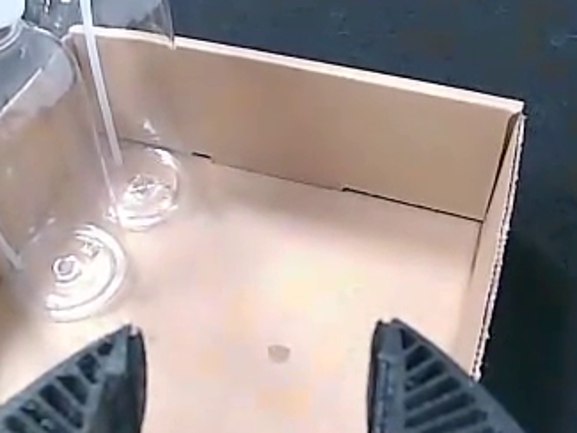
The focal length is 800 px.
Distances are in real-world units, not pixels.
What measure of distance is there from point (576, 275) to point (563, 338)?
0.075 ft

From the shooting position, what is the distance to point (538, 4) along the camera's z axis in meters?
0.34

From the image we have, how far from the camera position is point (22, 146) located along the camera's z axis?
7.89 inches

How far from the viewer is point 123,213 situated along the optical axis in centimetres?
26.6

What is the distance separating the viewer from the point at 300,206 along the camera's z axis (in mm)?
271

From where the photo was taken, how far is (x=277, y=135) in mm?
269

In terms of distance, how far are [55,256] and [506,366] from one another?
0.14 m

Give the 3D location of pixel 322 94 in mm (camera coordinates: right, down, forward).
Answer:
(10, -38, 250)

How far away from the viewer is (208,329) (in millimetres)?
243

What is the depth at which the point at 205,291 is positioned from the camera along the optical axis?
9.89 inches

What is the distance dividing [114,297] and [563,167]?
15.7 cm

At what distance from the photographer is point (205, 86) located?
0.26 metres

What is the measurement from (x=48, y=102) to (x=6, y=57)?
1.8 centimetres

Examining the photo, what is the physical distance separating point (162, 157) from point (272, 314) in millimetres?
64

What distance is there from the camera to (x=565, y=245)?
0.26 metres

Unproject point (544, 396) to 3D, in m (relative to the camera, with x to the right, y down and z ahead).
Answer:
(0.070, 0.050, 0.232)

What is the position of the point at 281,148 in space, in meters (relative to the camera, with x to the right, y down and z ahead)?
(-0.002, -0.023, 0.273)

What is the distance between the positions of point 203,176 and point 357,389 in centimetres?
9.4
